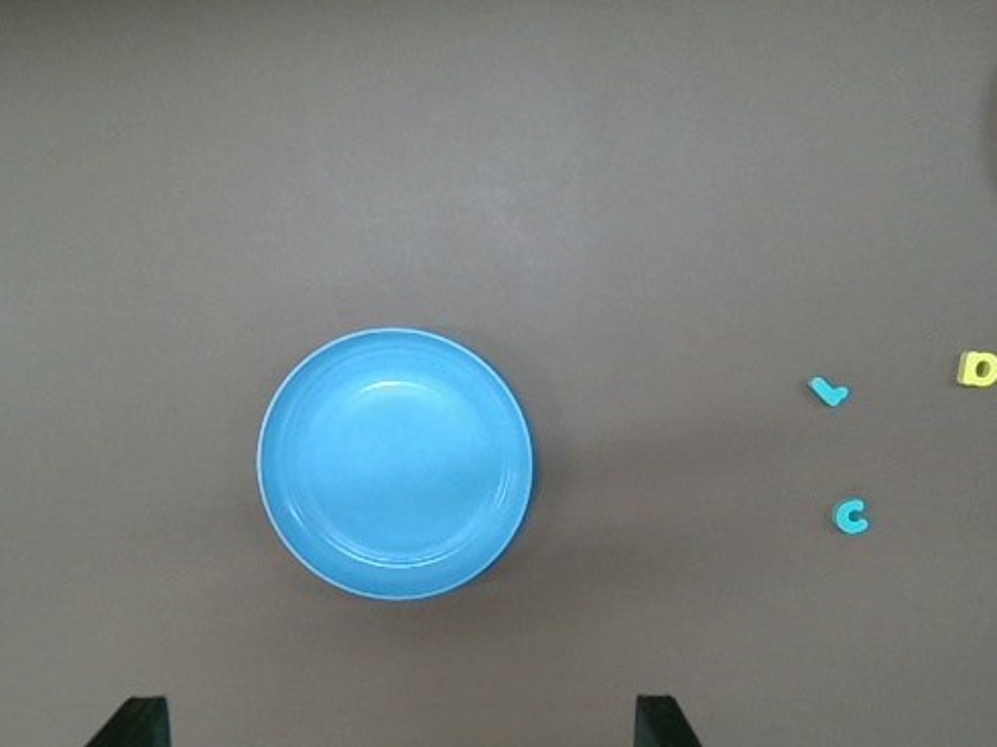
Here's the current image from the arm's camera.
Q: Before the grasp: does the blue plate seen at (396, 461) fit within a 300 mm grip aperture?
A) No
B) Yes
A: B
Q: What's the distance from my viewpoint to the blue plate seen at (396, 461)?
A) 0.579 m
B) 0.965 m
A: A
